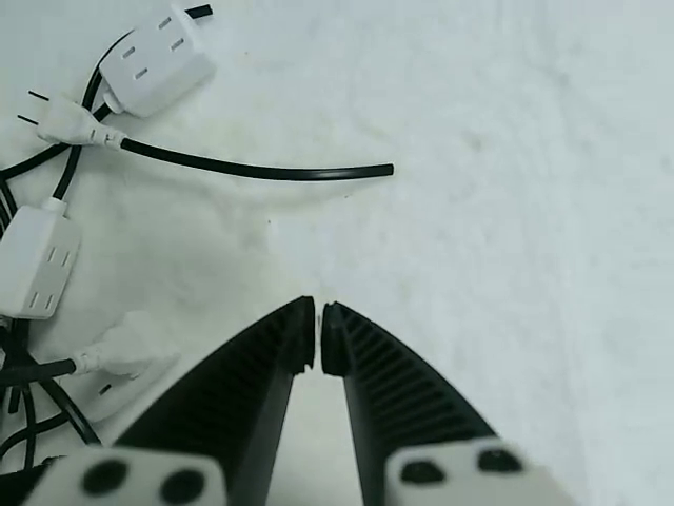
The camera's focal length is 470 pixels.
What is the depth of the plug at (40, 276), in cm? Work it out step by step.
Actual size: about 5.0 cm
Edge pixels: (40, 208), (40, 318)
Size in pixels = 318 - 208 = 110 px
Depth = focal length * actual size / size in pixels = 470 * 5.0 / 110 = 21.4 cm
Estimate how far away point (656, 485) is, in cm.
19.8
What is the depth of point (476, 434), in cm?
8.5
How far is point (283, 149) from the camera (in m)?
0.226
